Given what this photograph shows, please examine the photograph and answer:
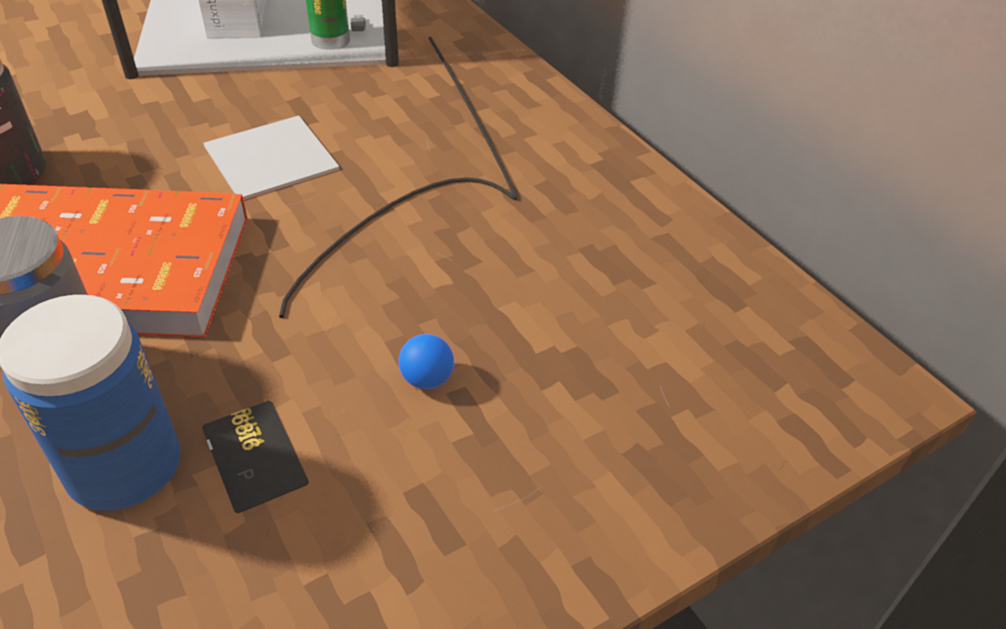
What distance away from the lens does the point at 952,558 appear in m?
1.52

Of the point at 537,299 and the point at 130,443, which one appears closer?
the point at 130,443

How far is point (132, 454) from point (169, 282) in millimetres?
193

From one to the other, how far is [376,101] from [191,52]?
0.781 ft

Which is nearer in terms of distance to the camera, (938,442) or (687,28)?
(938,442)

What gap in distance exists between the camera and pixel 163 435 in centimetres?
60.3

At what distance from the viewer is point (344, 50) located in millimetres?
1045

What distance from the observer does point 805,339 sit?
0.75 metres

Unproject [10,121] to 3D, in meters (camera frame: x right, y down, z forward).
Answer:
(-0.449, -0.176, 0.810)

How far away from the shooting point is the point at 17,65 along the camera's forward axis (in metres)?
1.01

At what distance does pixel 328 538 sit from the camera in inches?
23.72

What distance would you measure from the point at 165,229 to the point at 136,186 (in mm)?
120

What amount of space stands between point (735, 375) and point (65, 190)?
2.017 feet

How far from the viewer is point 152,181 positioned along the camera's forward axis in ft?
2.86

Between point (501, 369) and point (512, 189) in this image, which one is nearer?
point (501, 369)

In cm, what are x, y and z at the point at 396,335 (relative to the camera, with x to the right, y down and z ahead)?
(-8.8, 1.7, 73.6)

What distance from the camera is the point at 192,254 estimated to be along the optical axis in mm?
754
